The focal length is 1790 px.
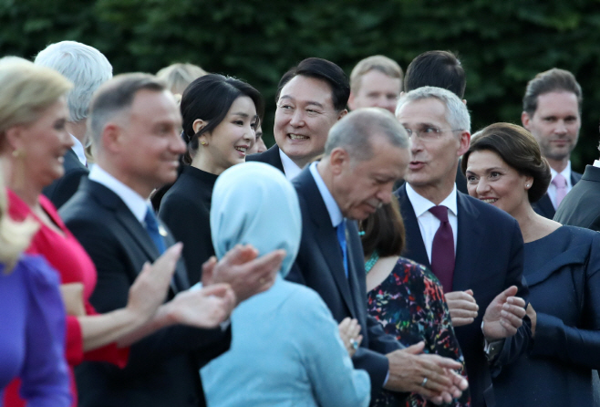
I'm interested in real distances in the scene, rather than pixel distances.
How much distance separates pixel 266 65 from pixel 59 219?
16.6 metres

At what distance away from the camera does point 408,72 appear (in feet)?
40.2

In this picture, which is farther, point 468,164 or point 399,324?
point 468,164

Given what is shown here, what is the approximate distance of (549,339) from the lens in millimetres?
9180

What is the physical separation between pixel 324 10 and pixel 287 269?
53.0ft

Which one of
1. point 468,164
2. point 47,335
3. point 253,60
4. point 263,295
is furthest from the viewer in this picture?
point 253,60

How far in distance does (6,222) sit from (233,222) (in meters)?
1.18

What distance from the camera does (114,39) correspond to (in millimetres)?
22609

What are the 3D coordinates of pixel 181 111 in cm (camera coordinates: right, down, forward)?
(-63, -49, 961)

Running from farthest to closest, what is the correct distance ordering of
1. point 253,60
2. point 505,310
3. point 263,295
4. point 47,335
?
1. point 253,60
2. point 505,310
3. point 263,295
4. point 47,335

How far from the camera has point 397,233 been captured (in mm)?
7449

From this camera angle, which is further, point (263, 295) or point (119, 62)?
point (119, 62)

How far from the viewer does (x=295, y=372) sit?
18.2 ft

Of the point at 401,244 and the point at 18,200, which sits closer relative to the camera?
the point at 18,200

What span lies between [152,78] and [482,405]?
3177 millimetres

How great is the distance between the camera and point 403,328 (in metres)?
7.21

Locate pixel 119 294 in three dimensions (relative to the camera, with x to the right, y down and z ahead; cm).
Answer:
(-55, 28, 549)

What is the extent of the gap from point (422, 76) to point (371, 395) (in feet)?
18.5

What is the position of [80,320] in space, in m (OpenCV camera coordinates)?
(-0.61, 0.33, 5.00)

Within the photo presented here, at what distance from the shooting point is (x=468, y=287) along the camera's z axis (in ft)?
28.4

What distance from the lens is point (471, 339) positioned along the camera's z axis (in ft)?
28.2

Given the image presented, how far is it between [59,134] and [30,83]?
0.70ft

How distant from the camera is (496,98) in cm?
2222
